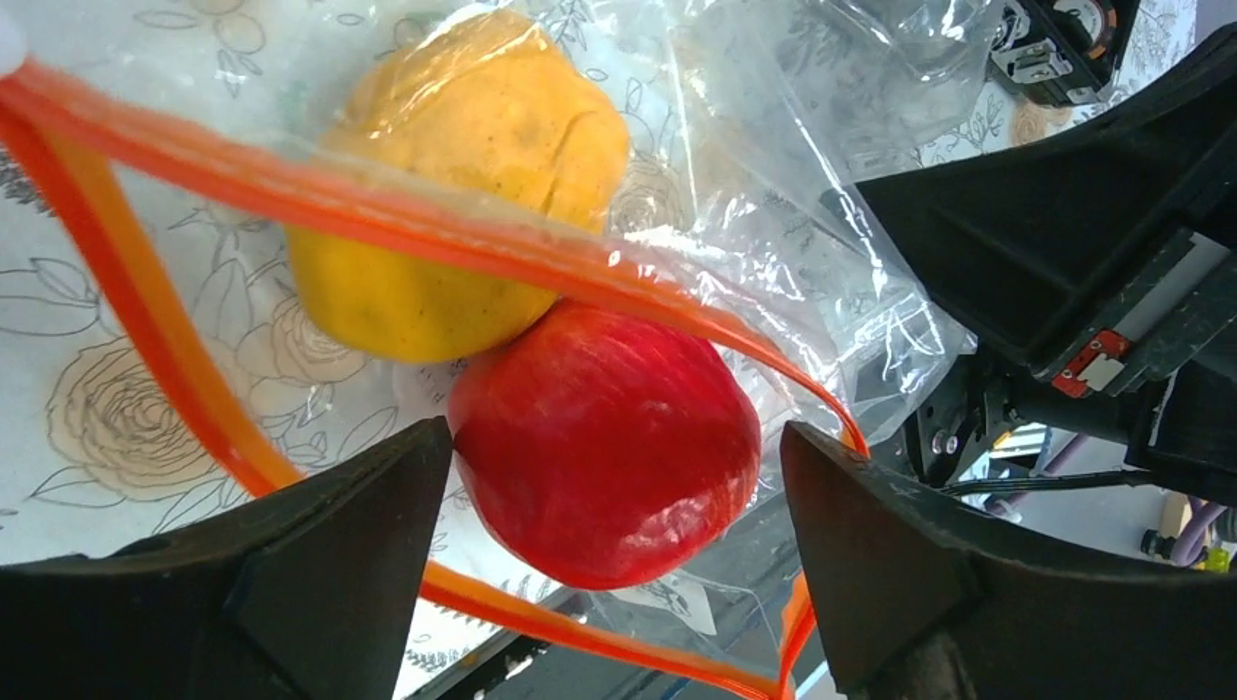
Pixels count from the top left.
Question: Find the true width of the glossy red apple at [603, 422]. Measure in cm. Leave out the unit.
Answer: 7

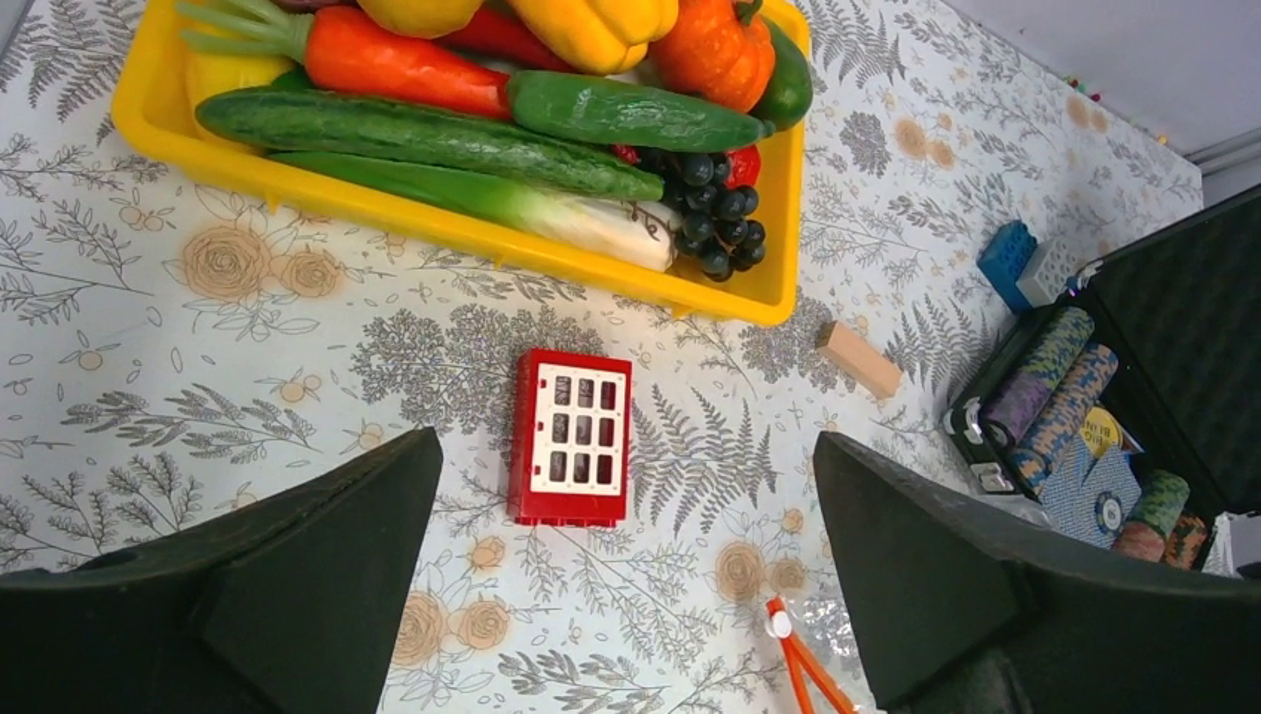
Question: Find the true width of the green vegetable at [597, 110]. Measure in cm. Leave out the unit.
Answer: 3

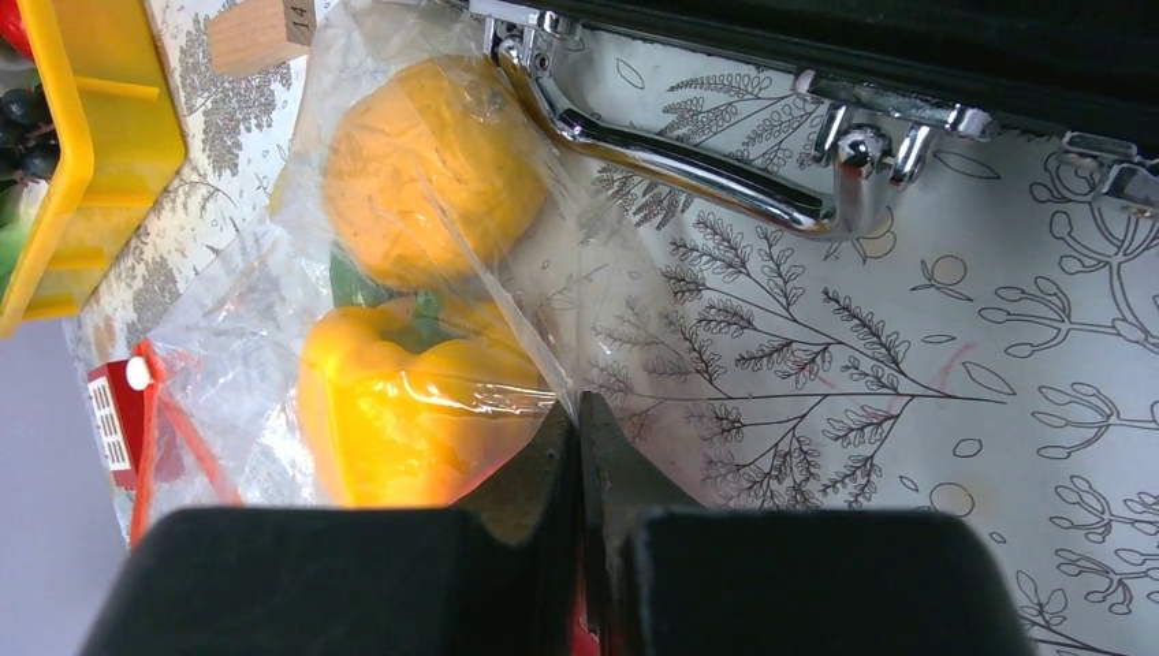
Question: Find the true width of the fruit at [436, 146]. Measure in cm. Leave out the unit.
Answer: 7

